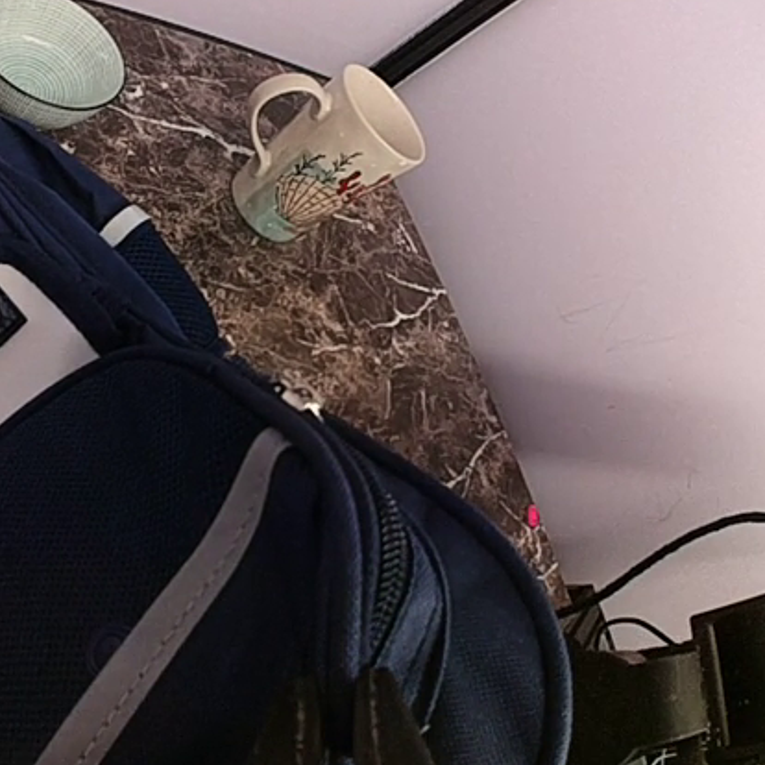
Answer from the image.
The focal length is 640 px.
- the mug at [353, 139] width across: 0.149 m
- the bowl at [47, 65] ↔ the mug at [353, 139] distance: 0.219 m
